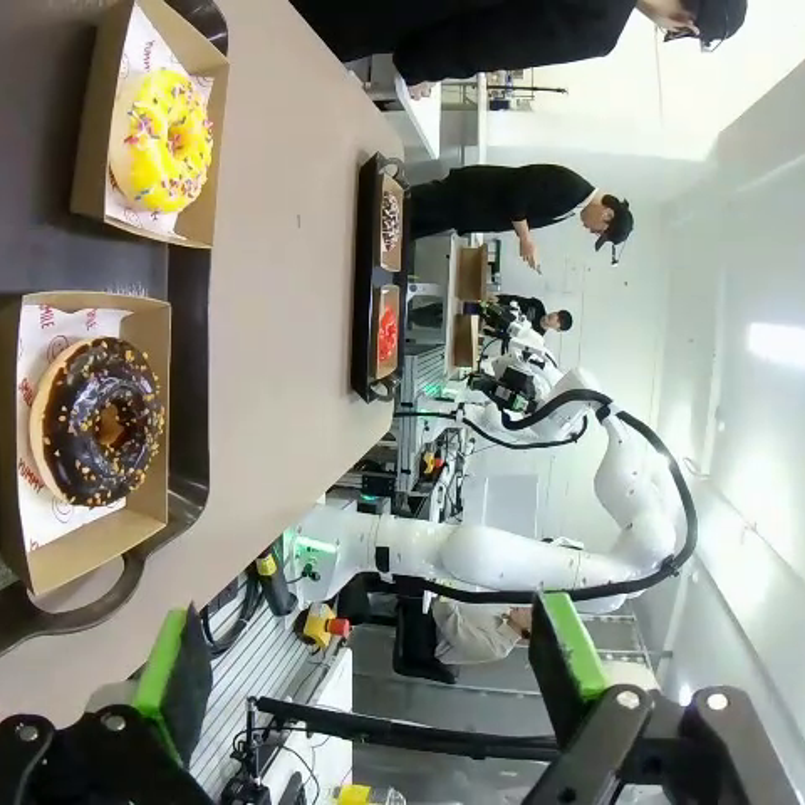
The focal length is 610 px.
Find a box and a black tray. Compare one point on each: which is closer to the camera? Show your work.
Box: pixel (197, 54), depth ≈ 35.8 cm
Black tray: pixel (371, 275), depth ≈ 88.8 cm
Comparison: 35.8 < 88.8
Closer to the camera: box
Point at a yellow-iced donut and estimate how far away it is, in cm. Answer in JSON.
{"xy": [163, 138], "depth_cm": 31.4}
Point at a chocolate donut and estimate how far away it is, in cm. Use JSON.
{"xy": [96, 411], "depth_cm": 29.4}
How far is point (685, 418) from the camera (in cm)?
431.0
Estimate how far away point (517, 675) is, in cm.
437.5
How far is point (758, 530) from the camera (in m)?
2.90
